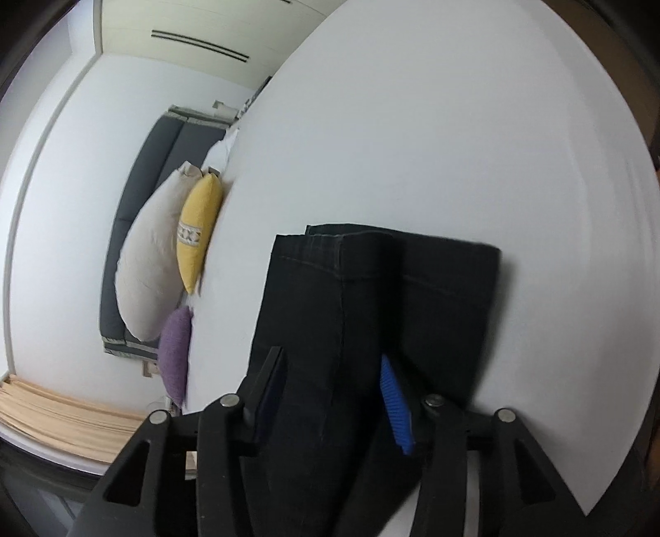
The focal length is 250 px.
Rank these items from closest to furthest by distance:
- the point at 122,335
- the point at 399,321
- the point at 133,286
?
the point at 399,321
the point at 133,286
the point at 122,335

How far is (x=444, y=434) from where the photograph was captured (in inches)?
2.46

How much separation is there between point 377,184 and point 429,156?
0.156ft

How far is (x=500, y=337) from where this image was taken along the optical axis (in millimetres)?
92

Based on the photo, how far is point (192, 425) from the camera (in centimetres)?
6.8

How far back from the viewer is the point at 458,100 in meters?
0.125

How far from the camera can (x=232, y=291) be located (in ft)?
1.396

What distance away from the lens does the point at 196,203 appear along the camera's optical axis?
28.64 inches

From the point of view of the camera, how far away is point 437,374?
4.06 inches

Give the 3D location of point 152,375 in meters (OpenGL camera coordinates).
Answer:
(-1.468, -0.740, -1.651)

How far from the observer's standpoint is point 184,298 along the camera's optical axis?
1153 millimetres

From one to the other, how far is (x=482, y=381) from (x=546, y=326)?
0.125ft

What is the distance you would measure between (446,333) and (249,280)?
306mm

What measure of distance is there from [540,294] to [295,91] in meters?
0.591

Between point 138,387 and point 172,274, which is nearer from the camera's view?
point 172,274

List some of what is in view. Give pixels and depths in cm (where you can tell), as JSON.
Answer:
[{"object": "large beige pillow", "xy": [152, 264], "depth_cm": 104.0}, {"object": "leg hems", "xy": [371, 289]}]

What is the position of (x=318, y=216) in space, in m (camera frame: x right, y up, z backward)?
(-0.011, 0.066, -0.237)

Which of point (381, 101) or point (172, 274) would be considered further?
point (172, 274)
